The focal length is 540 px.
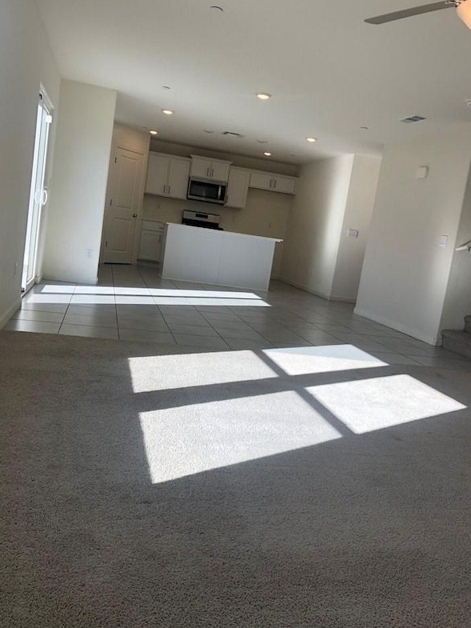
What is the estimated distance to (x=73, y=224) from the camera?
6832mm

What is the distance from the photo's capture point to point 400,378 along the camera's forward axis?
4.45m

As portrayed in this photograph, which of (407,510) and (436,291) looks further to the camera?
(436,291)

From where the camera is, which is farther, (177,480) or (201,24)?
(201,24)

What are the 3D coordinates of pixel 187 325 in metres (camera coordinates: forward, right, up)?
(5.29, -0.47, -0.11)

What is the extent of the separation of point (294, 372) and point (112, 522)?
2504 mm

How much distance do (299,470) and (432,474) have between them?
712 mm

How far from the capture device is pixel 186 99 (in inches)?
267

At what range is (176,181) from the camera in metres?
10.8

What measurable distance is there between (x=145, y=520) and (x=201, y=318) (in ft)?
13.1

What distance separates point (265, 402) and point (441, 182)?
14.2ft

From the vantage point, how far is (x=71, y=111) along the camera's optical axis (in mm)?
6635

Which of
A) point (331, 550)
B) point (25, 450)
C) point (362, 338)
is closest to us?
point (331, 550)

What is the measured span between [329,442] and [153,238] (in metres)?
8.63

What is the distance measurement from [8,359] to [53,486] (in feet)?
5.17

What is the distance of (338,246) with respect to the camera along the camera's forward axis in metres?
9.17

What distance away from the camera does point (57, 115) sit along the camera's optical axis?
21.3 feet

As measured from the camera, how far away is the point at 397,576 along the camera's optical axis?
5.82 feet

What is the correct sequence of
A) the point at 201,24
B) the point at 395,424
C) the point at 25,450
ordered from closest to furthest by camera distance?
the point at 25,450
the point at 395,424
the point at 201,24

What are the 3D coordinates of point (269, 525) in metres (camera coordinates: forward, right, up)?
(1.96, 0.12, -0.77)

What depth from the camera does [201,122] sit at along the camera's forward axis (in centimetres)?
820

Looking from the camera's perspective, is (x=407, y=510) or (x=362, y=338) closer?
(x=407, y=510)

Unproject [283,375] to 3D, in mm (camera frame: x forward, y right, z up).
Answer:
(4007, 358, -460)
